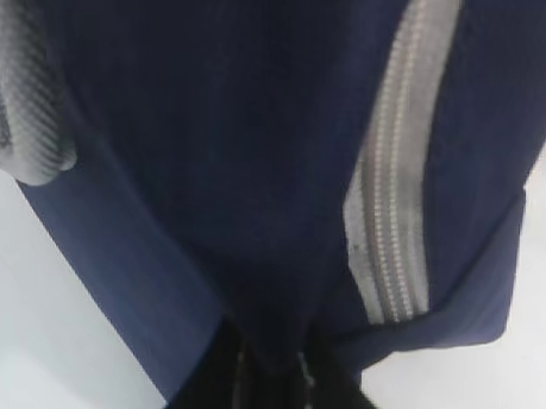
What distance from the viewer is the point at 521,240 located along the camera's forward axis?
31.7cm

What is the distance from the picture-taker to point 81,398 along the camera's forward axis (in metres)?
0.259

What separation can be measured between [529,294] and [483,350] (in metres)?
0.041

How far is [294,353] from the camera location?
9.7 cm

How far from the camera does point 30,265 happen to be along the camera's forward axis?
0.914 feet

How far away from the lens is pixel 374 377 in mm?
278

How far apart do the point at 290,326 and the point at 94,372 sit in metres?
0.187

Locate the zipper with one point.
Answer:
[399,182]

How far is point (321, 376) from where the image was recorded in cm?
9.0

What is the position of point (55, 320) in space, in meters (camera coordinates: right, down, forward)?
(-0.101, 0.054, 0.270)

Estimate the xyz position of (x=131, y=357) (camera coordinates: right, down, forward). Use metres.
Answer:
(-0.065, 0.070, 0.268)

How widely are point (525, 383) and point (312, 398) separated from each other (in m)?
0.240

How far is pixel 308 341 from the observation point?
0.101 meters

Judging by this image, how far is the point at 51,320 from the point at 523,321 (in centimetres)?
23.0

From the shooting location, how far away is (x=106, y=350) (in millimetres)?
268

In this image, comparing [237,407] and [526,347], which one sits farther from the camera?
[526,347]
